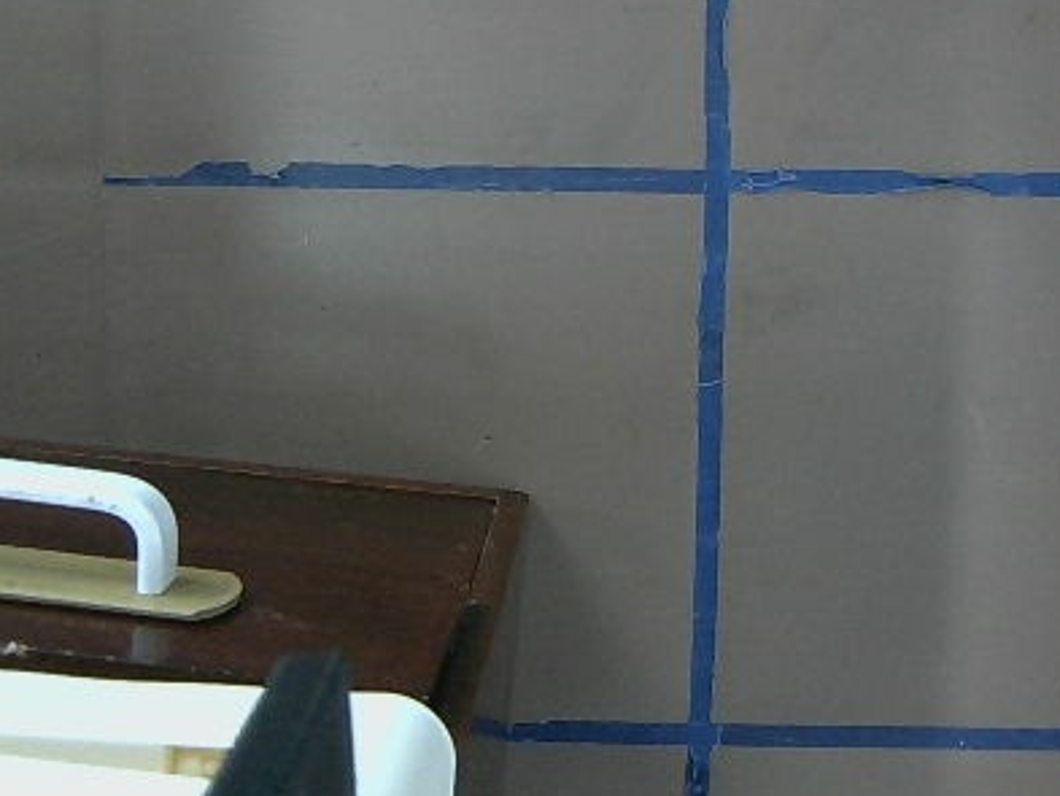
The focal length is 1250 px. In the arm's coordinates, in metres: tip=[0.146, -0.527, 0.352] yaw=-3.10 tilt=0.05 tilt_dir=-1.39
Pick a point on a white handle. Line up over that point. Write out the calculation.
White handle: pixel (133, 500)
Where the gripper would land: (667, 312)
Offset right in the image: about -0.155 m
Offset up in the image: about -0.029 m
Image right, in the arm's axes = (cos(yaw), sin(yaw)) = (cos(-3.10), sin(-3.10)) = (-0.999, -0.042)
Image up, in the arm's axes = (-sin(yaw), cos(yaw)) = (0.042, -0.999)
Move = offset right * image right + offset up * image up = -0.155 * (-0.999, -0.042) + (-0.029) * (0.042, -0.999) = (0.154, 0.035) m
Goal = tip + move = (0.146, -0.527) + (0.154, 0.035) = (0.300, -0.492) m
Length of the move = sqrt(0.154^2 + 0.035^2) = 0.158 m
Lined up already (within 0.02 m)? 0.158 >= 0.02, so no
